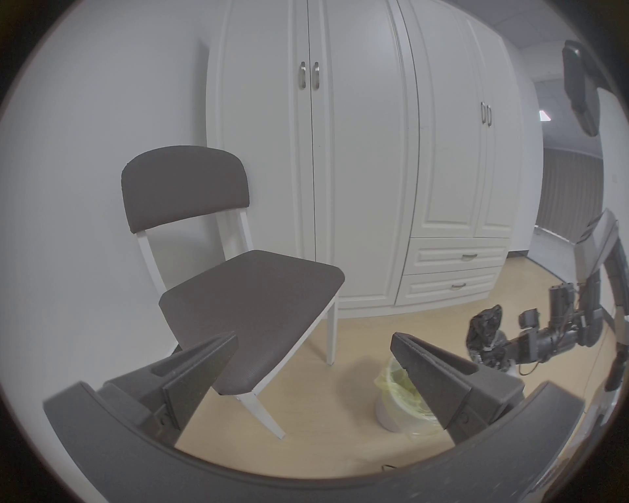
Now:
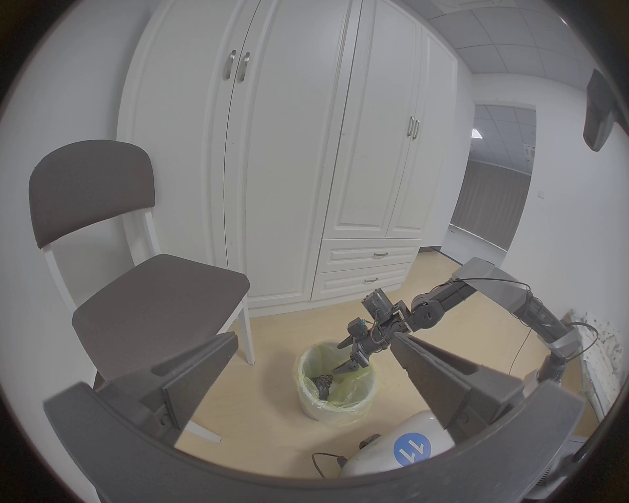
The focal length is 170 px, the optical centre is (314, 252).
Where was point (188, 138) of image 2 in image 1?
[276, 144]
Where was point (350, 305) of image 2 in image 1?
[435, 312]
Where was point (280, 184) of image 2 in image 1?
[367, 182]
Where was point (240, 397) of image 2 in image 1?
[314, 396]
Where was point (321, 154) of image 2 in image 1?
[404, 150]
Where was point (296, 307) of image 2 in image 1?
[379, 312]
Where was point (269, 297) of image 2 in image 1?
[353, 299]
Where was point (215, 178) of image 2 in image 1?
[305, 180]
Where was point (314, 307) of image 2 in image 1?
[397, 312]
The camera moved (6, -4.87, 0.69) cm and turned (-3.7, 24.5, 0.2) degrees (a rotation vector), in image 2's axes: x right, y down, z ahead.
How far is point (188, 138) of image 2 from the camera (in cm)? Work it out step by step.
Match in image 1: (276, 144)
Lens distortion: too large to triangulate
Depth ≈ 38.6 cm
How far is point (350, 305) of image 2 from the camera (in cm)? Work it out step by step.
Match in image 1: (435, 312)
Lens distortion: too large to triangulate
Depth ≈ 104.3 cm
